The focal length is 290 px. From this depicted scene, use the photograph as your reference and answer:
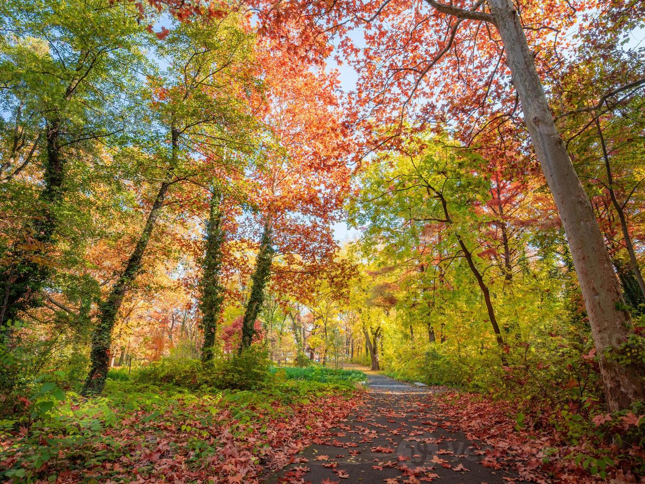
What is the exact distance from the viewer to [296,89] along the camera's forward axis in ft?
47.4

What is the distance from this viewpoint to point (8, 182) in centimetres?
769

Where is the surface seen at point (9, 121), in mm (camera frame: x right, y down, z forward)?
(-9036, -3469, 8310)

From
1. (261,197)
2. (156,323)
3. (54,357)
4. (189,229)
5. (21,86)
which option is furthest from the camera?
(156,323)

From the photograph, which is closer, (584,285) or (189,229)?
(584,285)

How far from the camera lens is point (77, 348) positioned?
7013 mm

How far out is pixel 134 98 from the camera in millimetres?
8965

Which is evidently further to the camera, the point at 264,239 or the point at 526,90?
the point at 264,239

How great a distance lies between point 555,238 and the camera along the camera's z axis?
26.6 feet

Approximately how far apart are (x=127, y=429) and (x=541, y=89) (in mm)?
8316

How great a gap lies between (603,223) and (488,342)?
4.89 m

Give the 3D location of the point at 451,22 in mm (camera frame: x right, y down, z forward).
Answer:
(3137, -5339, 7084)

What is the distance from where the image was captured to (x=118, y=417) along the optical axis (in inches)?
210

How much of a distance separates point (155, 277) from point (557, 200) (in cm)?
1646

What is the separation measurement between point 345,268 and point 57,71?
11.5 m

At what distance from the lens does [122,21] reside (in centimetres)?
808

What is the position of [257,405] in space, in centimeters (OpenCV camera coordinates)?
(-148, 370, 656)

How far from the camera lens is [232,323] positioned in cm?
2768

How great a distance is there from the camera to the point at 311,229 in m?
13.8

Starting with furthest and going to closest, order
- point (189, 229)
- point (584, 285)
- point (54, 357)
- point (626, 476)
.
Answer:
point (189, 229) > point (54, 357) > point (584, 285) > point (626, 476)

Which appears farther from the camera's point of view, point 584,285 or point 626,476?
point 584,285

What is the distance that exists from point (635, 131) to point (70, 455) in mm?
9830

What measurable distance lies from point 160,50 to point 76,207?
586 cm
